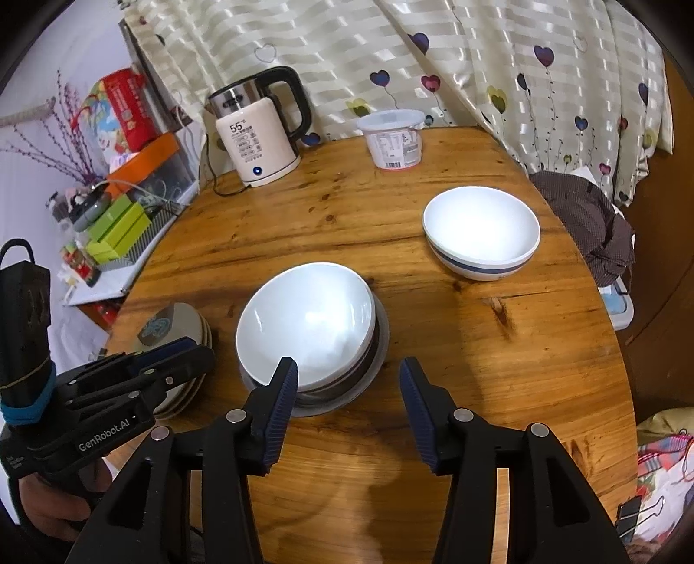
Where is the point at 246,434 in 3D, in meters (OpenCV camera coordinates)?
(-0.031, 0.043, 0.071)

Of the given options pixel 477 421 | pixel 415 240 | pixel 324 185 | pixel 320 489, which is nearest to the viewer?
pixel 477 421

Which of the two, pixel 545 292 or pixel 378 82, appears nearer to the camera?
pixel 545 292

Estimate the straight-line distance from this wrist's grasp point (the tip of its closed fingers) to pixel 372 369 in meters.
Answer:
0.053

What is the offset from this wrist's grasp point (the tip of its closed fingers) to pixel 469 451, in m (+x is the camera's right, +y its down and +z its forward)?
(0.033, 0.007, -0.070)

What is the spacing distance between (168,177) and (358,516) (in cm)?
92.8

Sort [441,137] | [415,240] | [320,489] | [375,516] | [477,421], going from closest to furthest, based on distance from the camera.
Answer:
1. [477,421]
2. [375,516]
3. [320,489]
4. [415,240]
5. [441,137]

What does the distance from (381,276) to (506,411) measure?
0.181 m

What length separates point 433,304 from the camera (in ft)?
0.797

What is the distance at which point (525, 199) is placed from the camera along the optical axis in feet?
0.984

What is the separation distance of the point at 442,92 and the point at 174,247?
0.718 m

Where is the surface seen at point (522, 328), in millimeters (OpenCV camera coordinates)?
(158, 30, 202)

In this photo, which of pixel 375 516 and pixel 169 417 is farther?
pixel 169 417

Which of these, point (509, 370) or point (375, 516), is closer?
point (375, 516)

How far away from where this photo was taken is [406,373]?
10.5 cm

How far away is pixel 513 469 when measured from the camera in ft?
0.201

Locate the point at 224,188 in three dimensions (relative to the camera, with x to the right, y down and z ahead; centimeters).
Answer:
(-31.2, -27.4, 59.4)

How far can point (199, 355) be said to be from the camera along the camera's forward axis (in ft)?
0.499

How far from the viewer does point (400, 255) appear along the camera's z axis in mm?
292

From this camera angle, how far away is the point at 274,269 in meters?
0.334

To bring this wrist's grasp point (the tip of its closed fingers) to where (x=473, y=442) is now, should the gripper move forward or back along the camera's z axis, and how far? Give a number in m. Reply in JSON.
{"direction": "back", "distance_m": 0.067}

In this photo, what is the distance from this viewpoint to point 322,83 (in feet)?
1.576

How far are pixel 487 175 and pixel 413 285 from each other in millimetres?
255

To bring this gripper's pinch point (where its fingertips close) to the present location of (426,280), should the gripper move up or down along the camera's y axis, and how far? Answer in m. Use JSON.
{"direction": "up", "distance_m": 0.051}

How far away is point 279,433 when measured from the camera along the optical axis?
0.270 ft

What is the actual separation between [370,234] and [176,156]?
0.769m

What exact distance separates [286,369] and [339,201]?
335 mm
